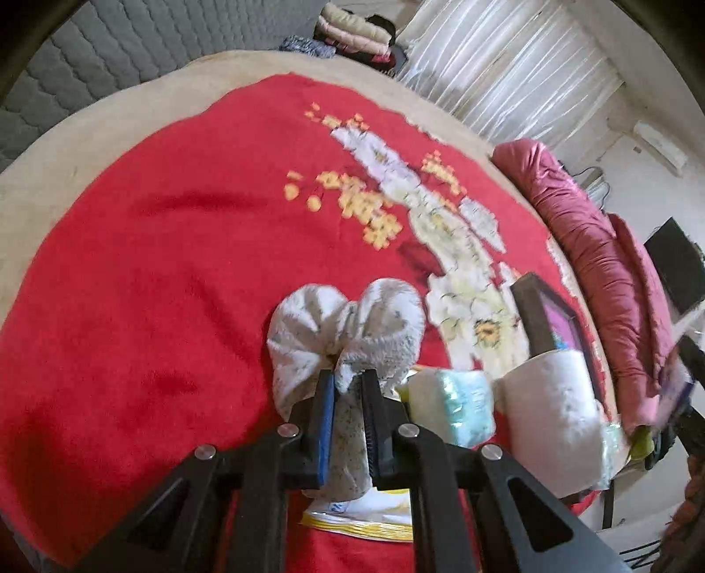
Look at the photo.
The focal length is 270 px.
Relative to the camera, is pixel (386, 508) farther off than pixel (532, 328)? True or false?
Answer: False
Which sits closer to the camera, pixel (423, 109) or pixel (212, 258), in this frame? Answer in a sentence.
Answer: Pixel (212, 258) is nearer the lens.
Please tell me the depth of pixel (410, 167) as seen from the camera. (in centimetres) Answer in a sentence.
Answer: Its depth is about 37.9cm.
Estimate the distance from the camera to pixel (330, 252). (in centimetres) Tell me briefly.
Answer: Depth: 19.1cm.
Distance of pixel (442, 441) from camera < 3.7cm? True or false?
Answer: False
